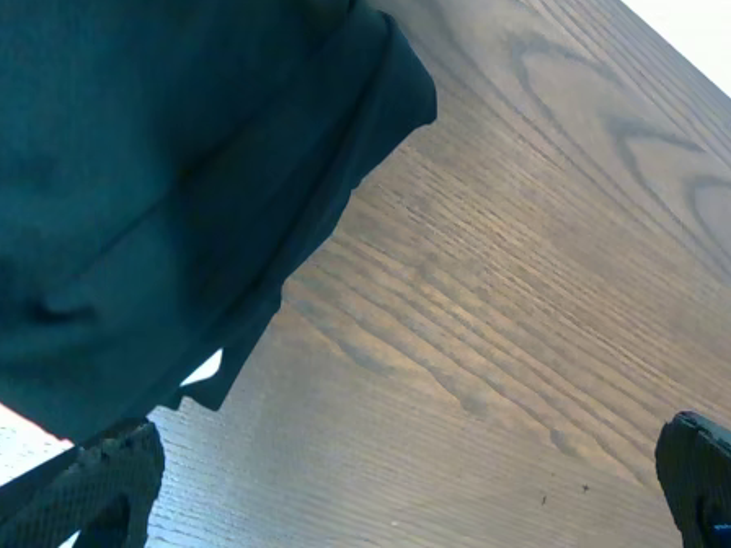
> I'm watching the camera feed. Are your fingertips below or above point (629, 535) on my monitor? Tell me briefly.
The fingertips appear above point (629, 535) in the photo.
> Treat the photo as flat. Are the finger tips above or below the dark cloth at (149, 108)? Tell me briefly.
In the photo, the finger tips are below the dark cloth at (149, 108).
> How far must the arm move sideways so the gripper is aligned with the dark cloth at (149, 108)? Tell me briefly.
0.097 m left, more or less.
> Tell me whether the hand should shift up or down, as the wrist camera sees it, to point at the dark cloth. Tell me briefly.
Move the hand up.
